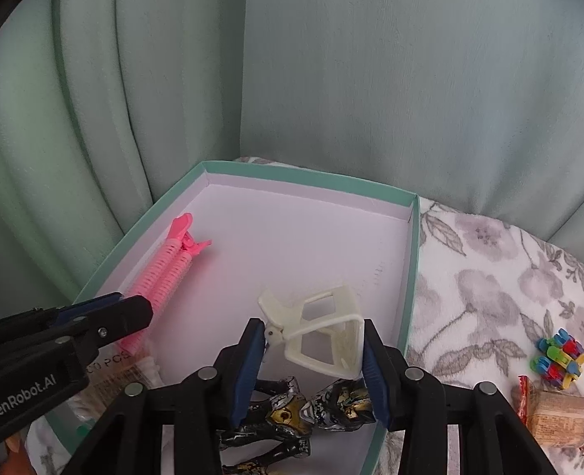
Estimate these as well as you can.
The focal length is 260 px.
Please give distance of the floral cloth at [490, 280] from the point at [225, 182]. Answer in a sentence.
The 3D distance between the floral cloth at [490, 280] and the point at [225, 182] comes to 27.6 centimeters.

How much distance separates the camera from the floral cloth at [490, 280]? Answer in a sentence.
Seen from the camera, the floral cloth at [490, 280] lies at a depth of 16.2 centimeters.

Which is nearer to us in this shot, the point at [385, 279] or the point at [433, 359]? Answer in a sentence.
Depth-wise, of the point at [385, 279] and the point at [433, 359], the nearer is the point at [433, 359].

Could you work out the distance between the point at [385, 279] and the point at [148, 68]? Answer in a sentence.
Taking depth into account, the point at [385, 279] and the point at [148, 68] are 25.1 centimeters apart.

Quick one: depth of the point at [416, 397]? Answer in a sentence.
From the viewpoint of this photo, the point at [416, 397] is 5.9 centimeters away.

Camera distance of the point at [225, 182]? Tell me briefly.
The point at [225, 182] sits 27.1 centimeters from the camera.

What is the direct line distance between the point at [433, 359] and the point at [416, 397]? Answer in a sentence.
distance from the point at [433, 359] to the point at [416, 397] is roughly 9.0 centimeters

In this picture, how far from the camera is the point at [148, 68]? Answer in a sentence.
The estimated depth of the point at [148, 68] from the camera is 15.0 centimeters.

